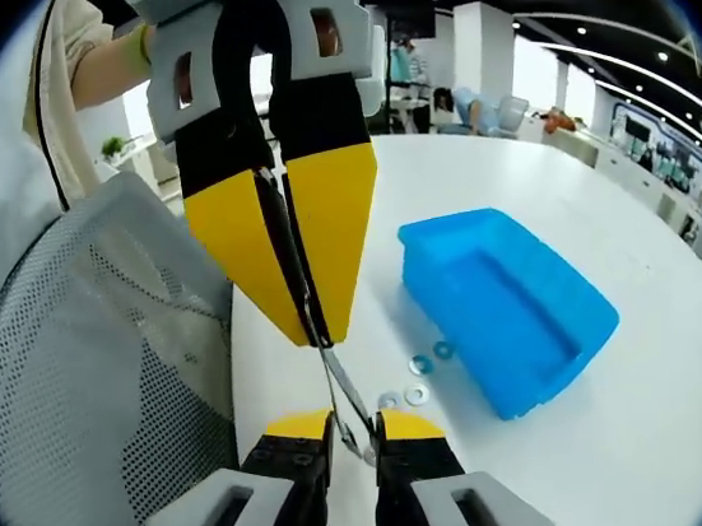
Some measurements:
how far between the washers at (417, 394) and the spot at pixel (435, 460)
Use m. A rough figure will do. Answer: 0.11 meters
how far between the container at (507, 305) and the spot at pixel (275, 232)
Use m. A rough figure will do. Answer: 0.22 meters
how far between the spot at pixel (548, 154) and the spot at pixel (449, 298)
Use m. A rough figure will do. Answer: 0.92 meters
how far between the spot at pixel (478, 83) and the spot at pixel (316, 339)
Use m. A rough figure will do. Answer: 4.05 meters
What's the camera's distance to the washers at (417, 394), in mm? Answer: 160 millimeters
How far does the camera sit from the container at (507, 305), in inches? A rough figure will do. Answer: 8 inches
